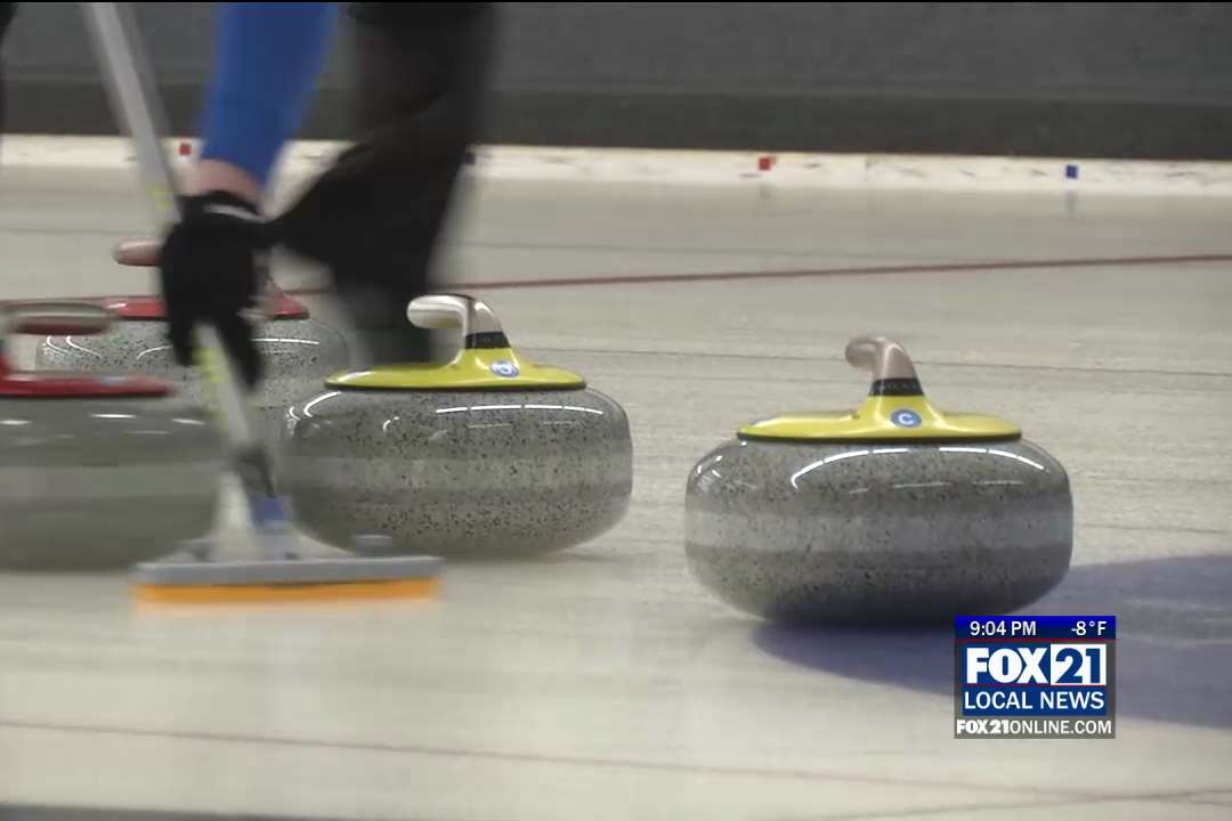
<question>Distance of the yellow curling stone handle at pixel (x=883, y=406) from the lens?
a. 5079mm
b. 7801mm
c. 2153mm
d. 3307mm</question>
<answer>d</answer>
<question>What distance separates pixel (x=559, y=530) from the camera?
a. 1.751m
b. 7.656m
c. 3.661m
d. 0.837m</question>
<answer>c</answer>
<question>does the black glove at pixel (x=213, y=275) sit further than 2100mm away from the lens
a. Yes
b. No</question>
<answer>a</answer>
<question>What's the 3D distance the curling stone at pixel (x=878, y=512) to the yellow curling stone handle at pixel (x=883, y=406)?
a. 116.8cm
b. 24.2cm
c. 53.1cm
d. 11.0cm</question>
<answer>d</answer>
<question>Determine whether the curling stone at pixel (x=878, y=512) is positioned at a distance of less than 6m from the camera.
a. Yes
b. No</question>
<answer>a</answer>
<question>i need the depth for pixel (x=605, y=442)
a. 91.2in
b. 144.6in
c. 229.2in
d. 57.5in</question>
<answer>b</answer>
